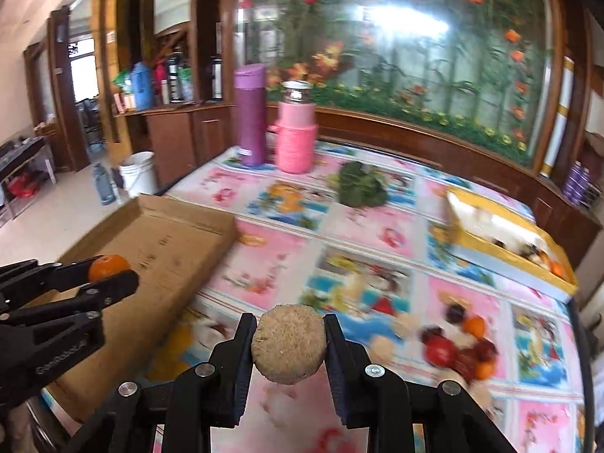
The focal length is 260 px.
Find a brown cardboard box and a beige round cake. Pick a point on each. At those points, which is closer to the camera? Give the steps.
Brown cardboard box: pixel (174, 242), depth ≈ 34.1 cm
Beige round cake: pixel (289, 345), depth ≈ 9.2 cm
Depths: 9.2 < 34.1
Closer: beige round cake
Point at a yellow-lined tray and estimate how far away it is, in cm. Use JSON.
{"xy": [469, 246], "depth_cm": 30.8}
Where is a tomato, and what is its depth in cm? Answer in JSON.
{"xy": [438, 349], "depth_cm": 20.6}
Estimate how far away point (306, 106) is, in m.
0.424
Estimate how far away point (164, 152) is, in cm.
155.3
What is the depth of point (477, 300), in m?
0.274
